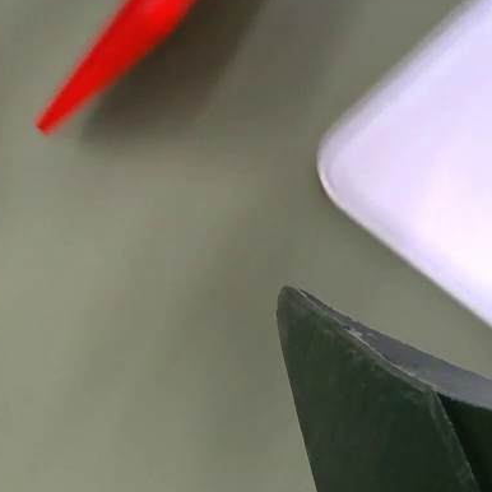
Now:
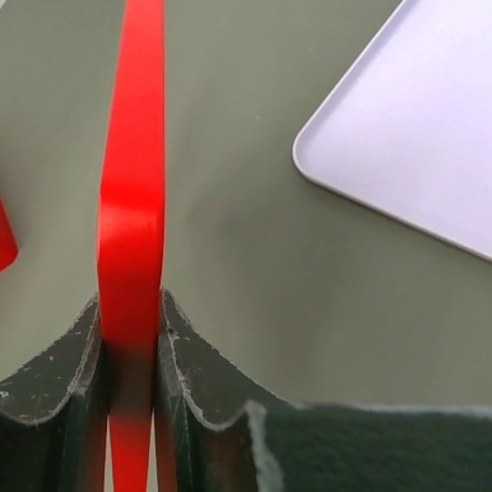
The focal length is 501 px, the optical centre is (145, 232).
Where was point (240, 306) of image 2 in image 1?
[206, 359]
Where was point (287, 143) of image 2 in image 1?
[310, 141]
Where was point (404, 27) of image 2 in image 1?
out of view
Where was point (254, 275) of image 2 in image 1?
[232, 321]
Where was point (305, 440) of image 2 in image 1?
on the gripper
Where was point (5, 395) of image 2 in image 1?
on the gripper
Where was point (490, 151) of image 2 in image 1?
out of view
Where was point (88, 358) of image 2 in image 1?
on the gripper
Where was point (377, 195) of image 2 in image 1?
[419, 246]
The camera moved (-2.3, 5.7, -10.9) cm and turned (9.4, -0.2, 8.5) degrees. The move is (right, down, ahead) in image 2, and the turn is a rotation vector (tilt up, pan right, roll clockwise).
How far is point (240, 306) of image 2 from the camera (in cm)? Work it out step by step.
In image 1: (206, 359)
Lens distortion: small
Corrected for the turn = (206, 359) rotated by (-9.4, 0.2, -8.5) degrees = (237, 439)
Shift in y = 439 - 306 = 133 px
Pixels from centre = 439 - 232 = 207 px
Depth = (focal length * move down - pixels from centre * move ahead) / shift = (501 * 5.7 - 207 * (-10.9)) / 133 = (2855.7 - (-2256.3)) / 133 = 5112 / 133 = 38.4 cm
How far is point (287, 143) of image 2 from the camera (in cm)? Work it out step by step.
In image 1: (310, 141)
Lens distortion: small
Corrected for the turn = (310, 141) rotated by (-9.4, 0.2, -8.5) degrees = (300, 201)
Shift in y = 201 - 143 = 58 px
Pixels from centre = 201 - 232 = -31 px
Depth = (focal length * move down - pixels from centre * move ahead) / shift = (501 * 5.7 - (-31) * (-10.9)) / 58 = (2855.7 - 337.9) / 58 = 2517.8 / 58 = 43.4 cm
